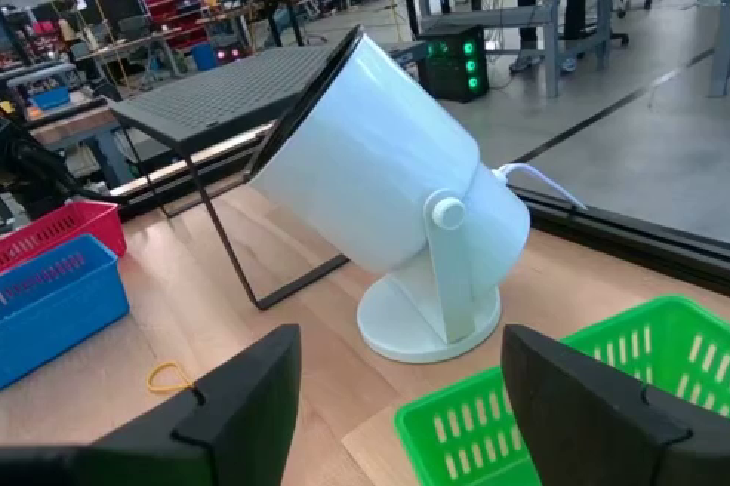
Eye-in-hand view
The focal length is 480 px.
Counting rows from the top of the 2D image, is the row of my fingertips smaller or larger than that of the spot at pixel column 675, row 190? The row number is larger for the fingertips.
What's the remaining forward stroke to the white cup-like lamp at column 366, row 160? Approx. 142 millimetres.
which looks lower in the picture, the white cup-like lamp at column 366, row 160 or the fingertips The fingertips are lower in the picture.
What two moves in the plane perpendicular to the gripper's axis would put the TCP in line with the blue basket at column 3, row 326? Move 298 millimetres left and 124 millimetres down.
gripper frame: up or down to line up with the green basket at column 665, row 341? Go down.
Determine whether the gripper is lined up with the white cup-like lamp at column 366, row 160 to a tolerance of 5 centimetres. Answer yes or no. yes
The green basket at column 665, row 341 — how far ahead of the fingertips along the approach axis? 112 millimetres from the fingertips.
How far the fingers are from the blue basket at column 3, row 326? 403 millimetres away.
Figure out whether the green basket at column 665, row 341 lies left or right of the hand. right
